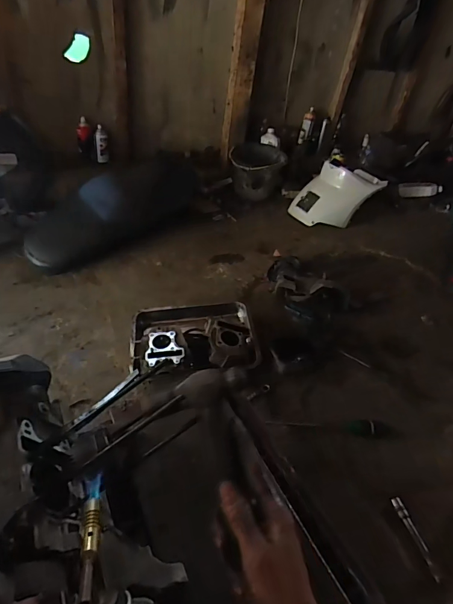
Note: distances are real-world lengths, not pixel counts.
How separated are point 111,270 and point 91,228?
179 millimetres

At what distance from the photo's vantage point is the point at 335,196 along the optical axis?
5.616 feet

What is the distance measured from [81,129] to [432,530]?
6.004 feet

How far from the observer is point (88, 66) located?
1573 millimetres

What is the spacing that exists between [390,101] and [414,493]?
7.599 feet

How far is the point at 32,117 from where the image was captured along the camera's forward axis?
1.518 meters

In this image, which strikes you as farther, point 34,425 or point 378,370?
point 378,370

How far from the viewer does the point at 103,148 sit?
1.731 meters

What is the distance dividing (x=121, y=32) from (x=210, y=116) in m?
0.530

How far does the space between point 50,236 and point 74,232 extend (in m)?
0.081

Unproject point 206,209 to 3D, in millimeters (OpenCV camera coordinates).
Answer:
(-92, -422, 1728)

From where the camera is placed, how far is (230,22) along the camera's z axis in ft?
5.482

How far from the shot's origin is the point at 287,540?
0.331 m

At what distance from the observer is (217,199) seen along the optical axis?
6.101ft

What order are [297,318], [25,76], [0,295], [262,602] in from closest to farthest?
1. [262,602]
2. [297,318]
3. [0,295]
4. [25,76]

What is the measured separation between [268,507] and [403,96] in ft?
8.874

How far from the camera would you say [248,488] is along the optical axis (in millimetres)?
360

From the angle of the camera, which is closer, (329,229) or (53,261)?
(53,261)

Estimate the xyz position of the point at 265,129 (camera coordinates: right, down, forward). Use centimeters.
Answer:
(20.9, -91.4, 200.5)

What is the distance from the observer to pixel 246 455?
0.374 m

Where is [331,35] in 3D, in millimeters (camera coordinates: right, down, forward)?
(529, -1349, 1917)

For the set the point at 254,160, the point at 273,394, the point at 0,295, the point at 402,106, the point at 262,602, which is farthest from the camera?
the point at 402,106

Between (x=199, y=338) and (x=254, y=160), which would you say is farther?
(x=254, y=160)
